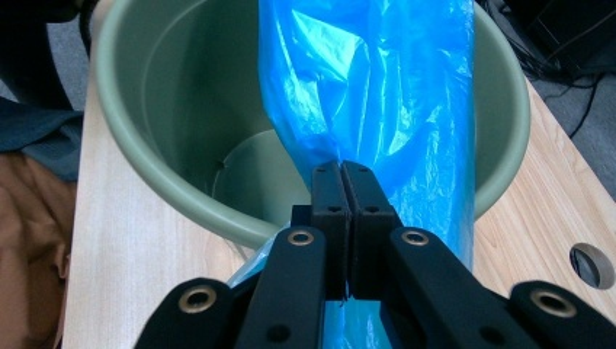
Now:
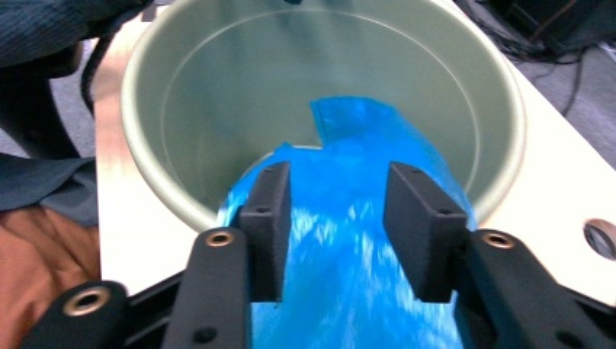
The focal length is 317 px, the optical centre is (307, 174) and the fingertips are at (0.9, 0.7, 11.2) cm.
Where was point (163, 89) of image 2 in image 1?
[145, 56]
